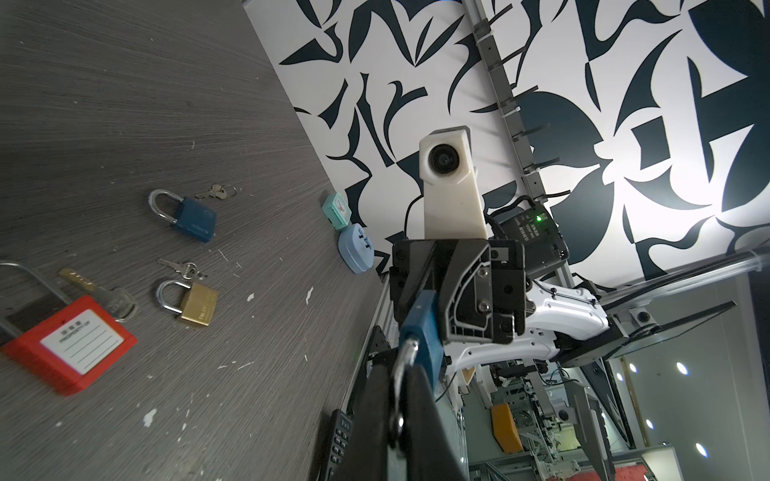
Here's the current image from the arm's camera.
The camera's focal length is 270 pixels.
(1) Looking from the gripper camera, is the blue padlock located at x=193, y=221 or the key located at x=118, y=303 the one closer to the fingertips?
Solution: key
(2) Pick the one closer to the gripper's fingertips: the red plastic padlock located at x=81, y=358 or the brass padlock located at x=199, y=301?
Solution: red plastic padlock
